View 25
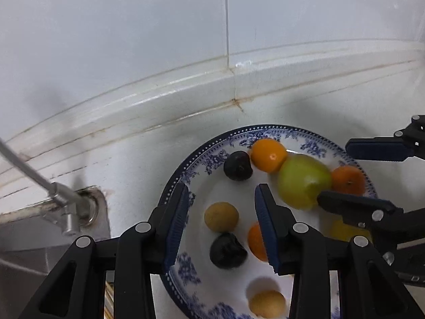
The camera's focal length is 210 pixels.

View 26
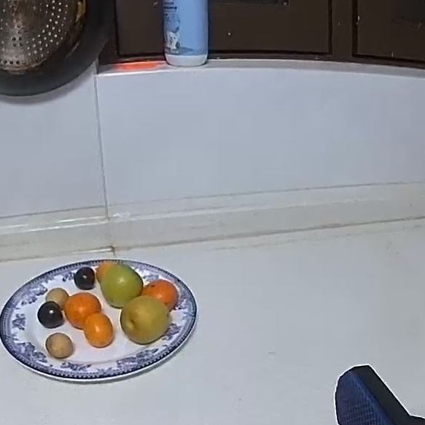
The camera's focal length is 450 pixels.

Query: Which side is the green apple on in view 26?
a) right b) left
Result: b
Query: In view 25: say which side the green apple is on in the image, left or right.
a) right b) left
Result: a
